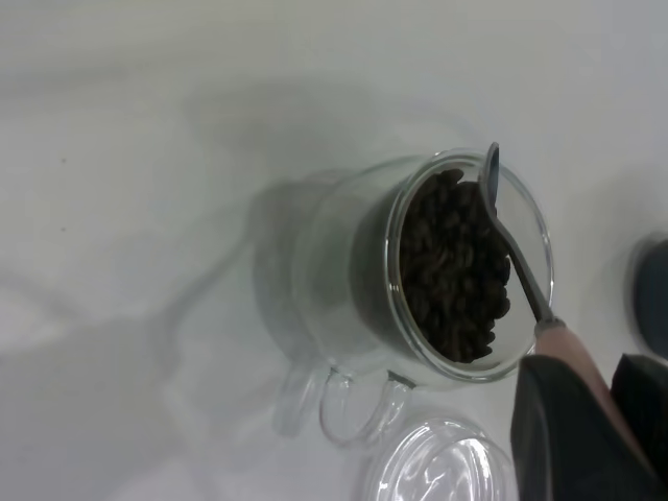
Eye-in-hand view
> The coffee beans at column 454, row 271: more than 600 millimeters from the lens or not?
no
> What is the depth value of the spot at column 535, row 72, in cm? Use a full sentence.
The z-distance from the camera to the spot at column 535, row 72 is 40 centimeters.
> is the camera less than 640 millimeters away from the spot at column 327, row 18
yes
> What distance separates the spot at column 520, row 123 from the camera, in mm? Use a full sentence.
The range from the camera to the spot at column 520, row 123 is 389 millimeters.
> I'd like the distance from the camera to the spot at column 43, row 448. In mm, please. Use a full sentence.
Relative to the camera, the spot at column 43, row 448 sits at a depth of 227 millimeters.
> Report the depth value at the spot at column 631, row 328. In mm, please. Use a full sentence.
The camera is separated from the spot at column 631, row 328 by 430 millimeters.
